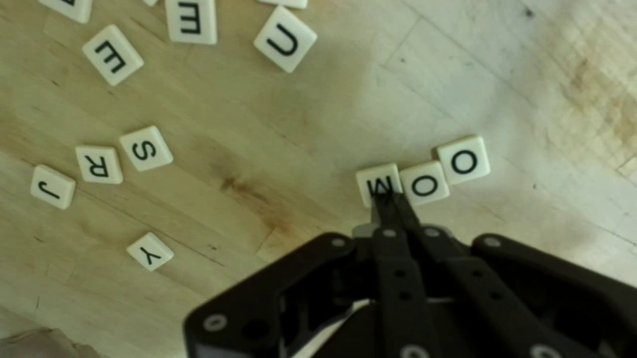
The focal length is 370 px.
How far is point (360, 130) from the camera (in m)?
0.161
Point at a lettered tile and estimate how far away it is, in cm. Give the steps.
Position in the image: (286, 39)
Edges: (265, 23), (305, 54)
Size in pixels = sqrt((305 - 265)**2 + (54 - 23)**2) = 51 px
True size ~ 1.9 cm
Depth = focal length * true size / size in pixels = 370 * 1.9 / 51 = 13.8 cm
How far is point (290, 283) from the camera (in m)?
0.099
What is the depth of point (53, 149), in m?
0.179
